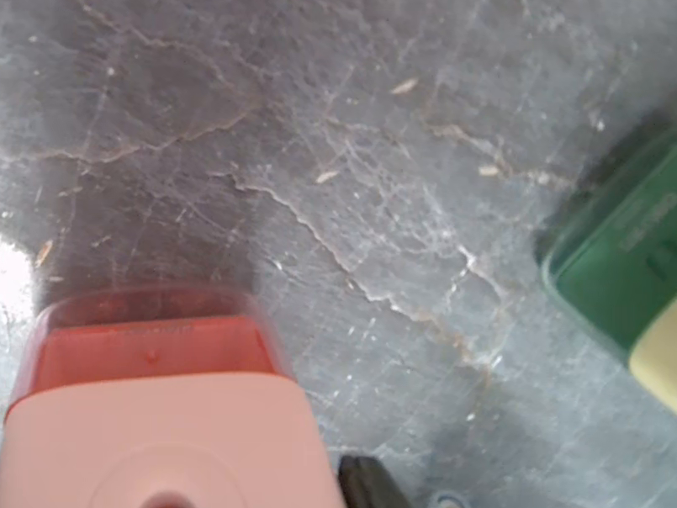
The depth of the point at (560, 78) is 14.7 centimeters.
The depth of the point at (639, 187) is 15.7 centimeters.
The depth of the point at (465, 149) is 14.6 centimeters.
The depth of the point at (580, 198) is 16.8 centimeters.
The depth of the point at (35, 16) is 8.9 centimeters.
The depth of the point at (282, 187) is 13.0 centimeters.
